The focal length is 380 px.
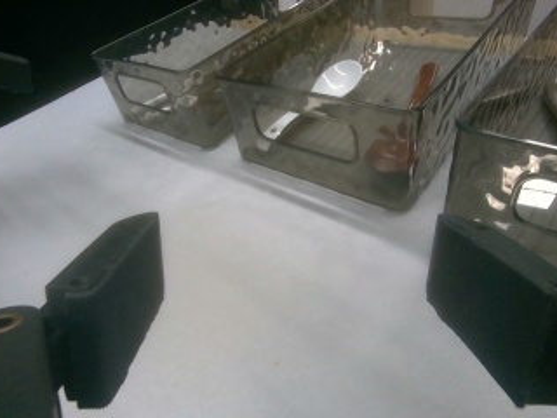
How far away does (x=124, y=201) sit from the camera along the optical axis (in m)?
0.314

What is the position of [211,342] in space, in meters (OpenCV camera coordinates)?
(-0.037, 0.073, 0.207)

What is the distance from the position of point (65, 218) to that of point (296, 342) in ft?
0.740

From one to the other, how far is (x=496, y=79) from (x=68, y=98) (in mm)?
502

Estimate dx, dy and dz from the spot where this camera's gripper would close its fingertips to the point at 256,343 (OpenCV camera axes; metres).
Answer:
(-0.015, 0.066, 0.090)

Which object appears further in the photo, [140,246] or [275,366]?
[275,366]

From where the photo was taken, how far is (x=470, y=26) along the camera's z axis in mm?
393

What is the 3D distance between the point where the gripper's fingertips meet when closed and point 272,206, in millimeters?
168

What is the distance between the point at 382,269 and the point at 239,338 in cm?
9.1

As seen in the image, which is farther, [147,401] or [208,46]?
[208,46]

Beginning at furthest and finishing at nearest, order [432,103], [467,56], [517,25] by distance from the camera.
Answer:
[517,25], [467,56], [432,103]

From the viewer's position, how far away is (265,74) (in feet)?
1.053

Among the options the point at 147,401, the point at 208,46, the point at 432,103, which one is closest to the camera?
the point at 147,401

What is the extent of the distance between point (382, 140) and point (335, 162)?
0.143 ft

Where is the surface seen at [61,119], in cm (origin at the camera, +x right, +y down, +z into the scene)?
(-26.8, -11.1, 45.3)

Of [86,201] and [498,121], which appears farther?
[86,201]

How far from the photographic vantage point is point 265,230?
0.262 metres

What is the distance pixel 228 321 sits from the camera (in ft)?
0.704

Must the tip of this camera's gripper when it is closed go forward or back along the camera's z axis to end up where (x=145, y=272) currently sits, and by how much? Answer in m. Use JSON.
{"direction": "back", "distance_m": 0.031}

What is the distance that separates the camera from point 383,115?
20.8cm

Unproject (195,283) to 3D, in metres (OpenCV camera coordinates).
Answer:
(-0.053, 0.047, 0.238)

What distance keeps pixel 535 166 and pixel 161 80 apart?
0.904ft

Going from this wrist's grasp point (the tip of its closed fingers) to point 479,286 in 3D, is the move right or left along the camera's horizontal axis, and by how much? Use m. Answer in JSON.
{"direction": "right", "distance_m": 0.039}

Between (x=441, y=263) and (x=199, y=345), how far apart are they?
0.502 feet

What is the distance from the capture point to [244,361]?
19.6cm

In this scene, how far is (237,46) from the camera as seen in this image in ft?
1.071

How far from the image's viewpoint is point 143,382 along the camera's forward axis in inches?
7.67
